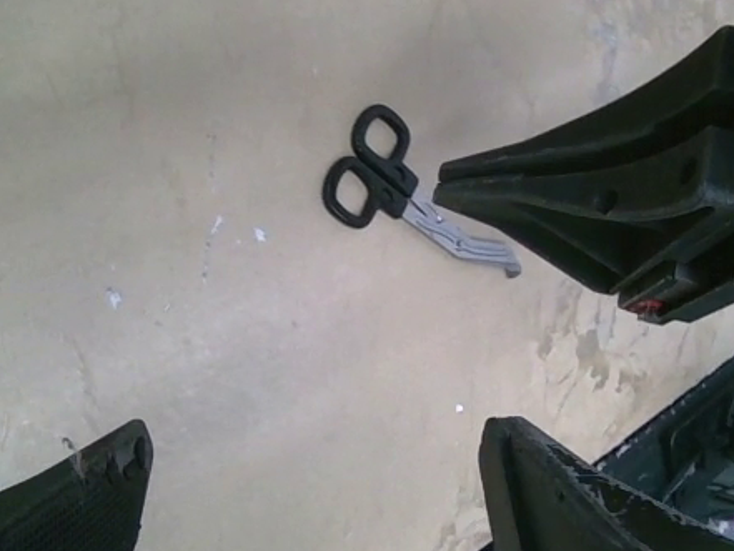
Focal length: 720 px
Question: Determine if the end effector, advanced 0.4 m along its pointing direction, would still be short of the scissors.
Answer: No.

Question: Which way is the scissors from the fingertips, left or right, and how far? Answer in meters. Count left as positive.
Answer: -0.022

